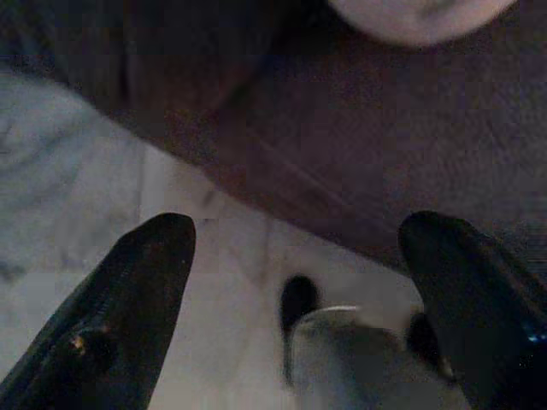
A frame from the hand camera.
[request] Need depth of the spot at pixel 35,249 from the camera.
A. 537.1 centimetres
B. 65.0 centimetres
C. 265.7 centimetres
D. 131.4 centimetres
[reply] B
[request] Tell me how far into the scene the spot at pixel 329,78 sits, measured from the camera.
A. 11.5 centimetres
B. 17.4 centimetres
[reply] B
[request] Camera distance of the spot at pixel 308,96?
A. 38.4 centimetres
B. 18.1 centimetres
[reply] B
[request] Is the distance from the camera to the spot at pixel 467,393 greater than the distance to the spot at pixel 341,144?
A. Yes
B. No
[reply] B
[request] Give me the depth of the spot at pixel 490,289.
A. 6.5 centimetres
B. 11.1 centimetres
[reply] A
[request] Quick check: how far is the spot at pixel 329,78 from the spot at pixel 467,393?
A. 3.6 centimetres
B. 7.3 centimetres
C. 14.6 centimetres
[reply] C
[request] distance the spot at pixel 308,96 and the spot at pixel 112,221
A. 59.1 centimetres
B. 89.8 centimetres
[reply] A
